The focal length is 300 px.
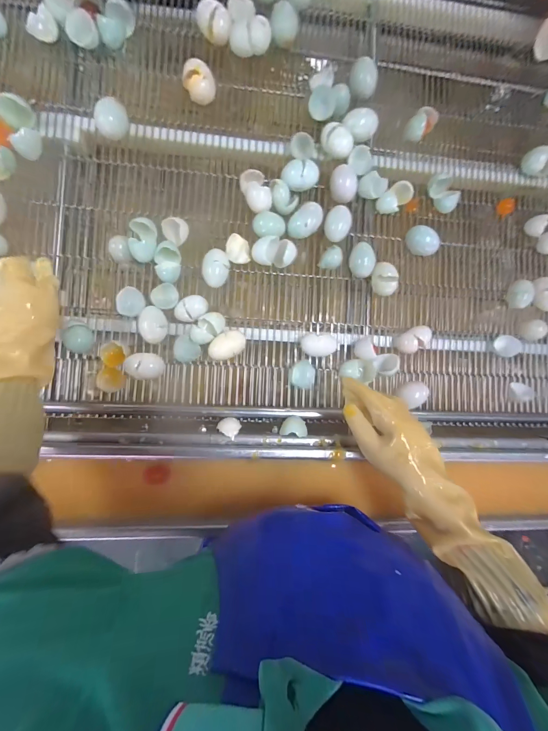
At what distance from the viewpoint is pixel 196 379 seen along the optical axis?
0.50 m

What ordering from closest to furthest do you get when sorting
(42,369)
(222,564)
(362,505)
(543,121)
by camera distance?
(222,564)
(42,369)
(362,505)
(543,121)

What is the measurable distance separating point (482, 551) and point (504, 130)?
2.747 feet

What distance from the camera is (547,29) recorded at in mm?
558

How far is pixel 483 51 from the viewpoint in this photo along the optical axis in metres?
0.60

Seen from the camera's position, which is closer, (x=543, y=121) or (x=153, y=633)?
(x=153, y=633)

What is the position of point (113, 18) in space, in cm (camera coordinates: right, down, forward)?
(-25.9, -56.0, 48.0)

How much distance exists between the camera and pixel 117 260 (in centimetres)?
48.4

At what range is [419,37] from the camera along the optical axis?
584 mm

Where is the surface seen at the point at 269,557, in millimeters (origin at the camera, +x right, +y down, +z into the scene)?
(-4, 173, 267)

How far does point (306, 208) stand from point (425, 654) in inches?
21.29

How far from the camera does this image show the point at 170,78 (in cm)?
51.3

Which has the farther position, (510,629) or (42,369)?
(42,369)

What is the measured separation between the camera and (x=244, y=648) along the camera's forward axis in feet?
0.61

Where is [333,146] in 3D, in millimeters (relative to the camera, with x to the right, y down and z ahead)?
(104, -382, 519)

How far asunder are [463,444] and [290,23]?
76.8 centimetres

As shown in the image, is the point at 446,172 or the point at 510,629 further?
the point at 446,172

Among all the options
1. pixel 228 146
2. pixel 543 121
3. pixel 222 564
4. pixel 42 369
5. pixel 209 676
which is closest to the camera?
pixel 209 676

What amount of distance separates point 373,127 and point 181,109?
0.34m

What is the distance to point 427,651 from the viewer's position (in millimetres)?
202

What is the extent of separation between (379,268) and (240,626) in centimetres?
51.3

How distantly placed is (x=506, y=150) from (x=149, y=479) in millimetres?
976

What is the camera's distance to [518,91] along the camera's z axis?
24.08 inches
